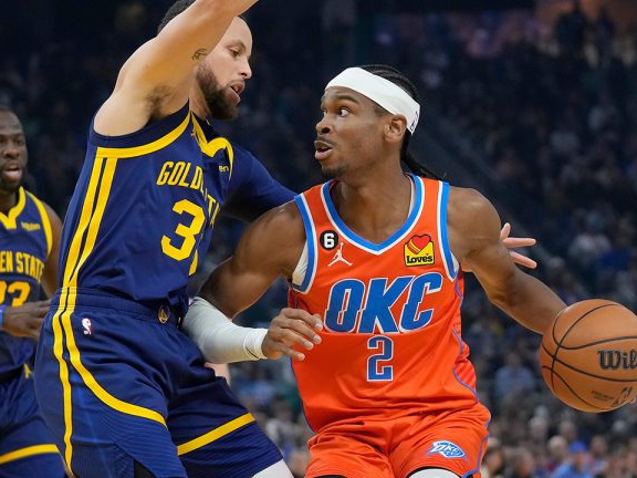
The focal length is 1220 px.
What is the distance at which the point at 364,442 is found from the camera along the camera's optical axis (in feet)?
14.3

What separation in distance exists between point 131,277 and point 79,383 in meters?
0.37

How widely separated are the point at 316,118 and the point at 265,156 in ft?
5.48

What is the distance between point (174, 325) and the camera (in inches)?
161

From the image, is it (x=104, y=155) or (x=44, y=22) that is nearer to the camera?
(x=104, y=155)

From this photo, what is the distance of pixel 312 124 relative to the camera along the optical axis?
66.2ft

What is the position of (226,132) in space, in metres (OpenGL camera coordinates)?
(-1.45, 1.68, -19.09)

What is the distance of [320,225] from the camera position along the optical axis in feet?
14.9

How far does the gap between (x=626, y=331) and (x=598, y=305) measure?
149 millimetres

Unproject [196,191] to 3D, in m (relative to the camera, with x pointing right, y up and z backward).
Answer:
(-0.41, 0.16, -4.08)

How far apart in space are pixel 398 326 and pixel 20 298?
2124mm

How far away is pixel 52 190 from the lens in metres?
16.5

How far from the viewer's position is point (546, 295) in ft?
15.8

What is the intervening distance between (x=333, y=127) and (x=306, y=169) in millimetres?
14395

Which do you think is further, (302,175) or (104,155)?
(302,175)

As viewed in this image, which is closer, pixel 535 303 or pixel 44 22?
pixel 535 303

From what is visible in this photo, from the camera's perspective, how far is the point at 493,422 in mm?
12891

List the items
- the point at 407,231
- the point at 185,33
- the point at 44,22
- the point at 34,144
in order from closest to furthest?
the point at 185,33, the point at 407,231, the point at 34,144, the point at 44,22

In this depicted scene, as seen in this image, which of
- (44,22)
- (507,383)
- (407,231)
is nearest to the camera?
(407,231)

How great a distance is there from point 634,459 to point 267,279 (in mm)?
8537

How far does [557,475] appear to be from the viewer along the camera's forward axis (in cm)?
1156

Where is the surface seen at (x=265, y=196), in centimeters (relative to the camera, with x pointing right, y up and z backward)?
(-20, 17, -475)

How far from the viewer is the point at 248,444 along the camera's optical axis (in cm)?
419
